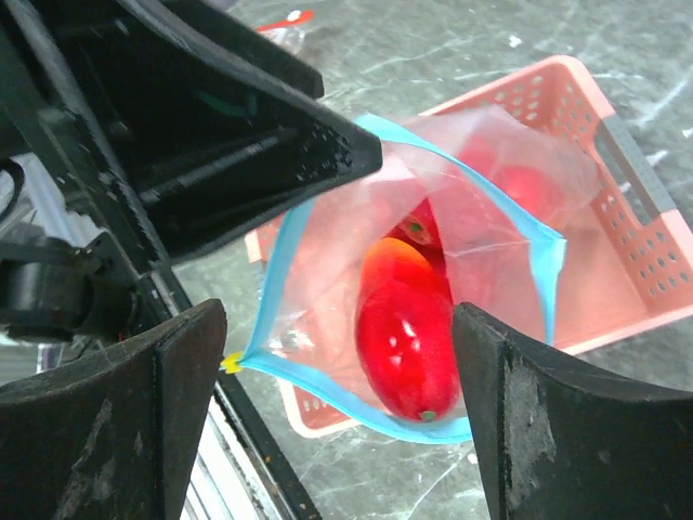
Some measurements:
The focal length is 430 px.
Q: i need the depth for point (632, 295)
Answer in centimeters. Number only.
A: 33.9
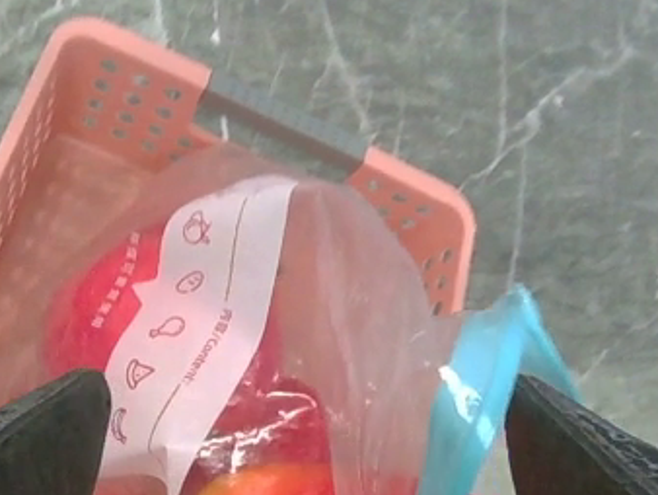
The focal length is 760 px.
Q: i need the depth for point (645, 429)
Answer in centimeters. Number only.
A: 49.5
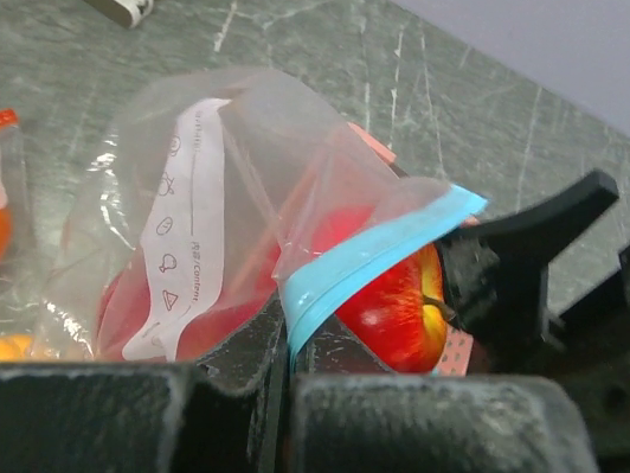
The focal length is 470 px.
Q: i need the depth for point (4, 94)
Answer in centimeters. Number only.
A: 38.8
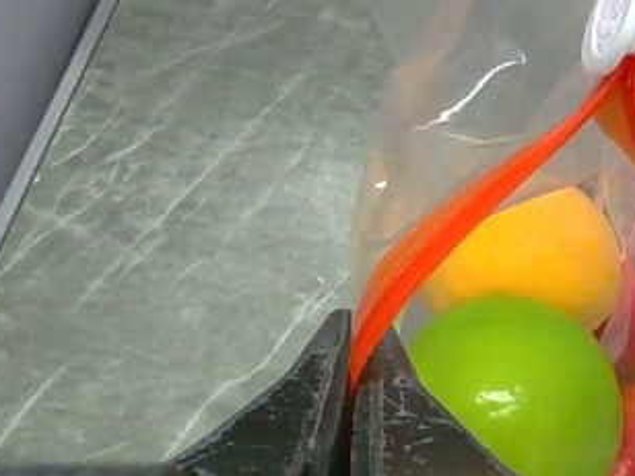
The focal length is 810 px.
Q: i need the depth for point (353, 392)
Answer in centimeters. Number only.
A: 11.4
